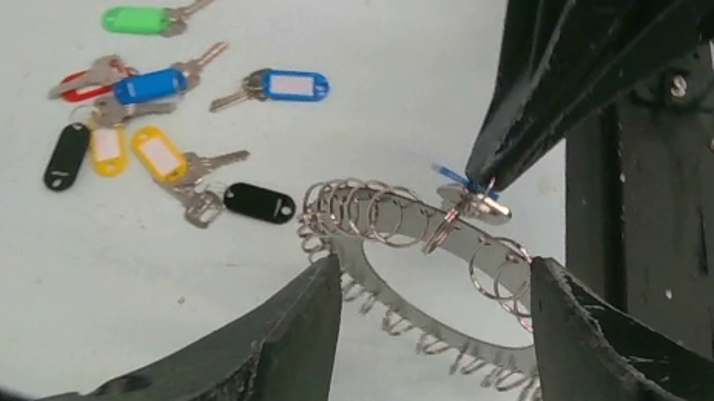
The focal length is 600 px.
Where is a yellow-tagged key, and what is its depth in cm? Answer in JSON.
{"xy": [154, 148], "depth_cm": 40.8}
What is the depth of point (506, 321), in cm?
39.6
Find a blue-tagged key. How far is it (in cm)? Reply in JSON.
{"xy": [165, 82], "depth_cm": 42.1}
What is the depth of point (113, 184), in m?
0.398
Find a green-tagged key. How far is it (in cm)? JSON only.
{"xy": [134, 20], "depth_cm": 44.4}
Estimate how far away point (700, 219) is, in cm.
43.9
